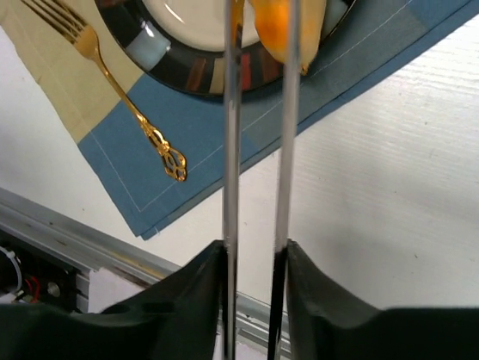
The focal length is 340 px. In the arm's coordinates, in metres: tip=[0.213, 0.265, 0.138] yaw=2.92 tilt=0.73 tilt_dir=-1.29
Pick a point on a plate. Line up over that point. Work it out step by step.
Plate: at (172, 38)
Going straight down, the gripper lands at: (324, 195)
Offset right in the image ≈ -0.117 m
Offset up in the image ≈ 0.115 m
Image right, in the arm's axes = (cos(yaw), sin(yaw)) = (cos(2.92), sin(2.92)) = (-0.976, 0.220)
Image up, in the arm's axes = (-sin(yaw), cos(yaw)) = (-0.220, -0.976)
Move = offset right × image right + offset up × image up = -0.117 × (-0.976, 0.220) + 0.115 × (-0.220, -0.976) = (0.089, -0.138) m
New position = tip + move = (0.213, 0.265) + (0.089, -0.138) = (0.302, 0.127) m
Distance to move = √(0.089² + (-0.138)²) = 0.164 m
Already lined up (within 0.02 m)? 0.164 ≥ 0.02, so no
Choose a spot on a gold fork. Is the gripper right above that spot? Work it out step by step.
Gold fork: at (69, 17)
Going straight down, the gripper lands at: (324, 195)
Offset right in the image ≈ -0.235 m
Offset up in the image ≈ 0.142 m
Image right, in the arm's axes = (cos(yaw), sin(yaw)) = (cos(2.92), sin(2.92)) = (-0.976, 0.220)
Image up, in the arm's axes = (-sin(yaw), cos(yaw)) = (-0.220, -0.976)
Move = offset right × image right + offset up × image up = -0.235 × (-0.976, 0.220) + 0.142 × (-0.220, -0.976) = (0.198, -0.190) m
New position = tip + move = (0.213, 0.265) + (0.198, -0.190) = (0.411, 0.075) m
Distance to move = √(0.198² + (-0.190)²) = 0.274 m
Lined up (within 0.02 m)? 0.274 ≥ 0.02, so no
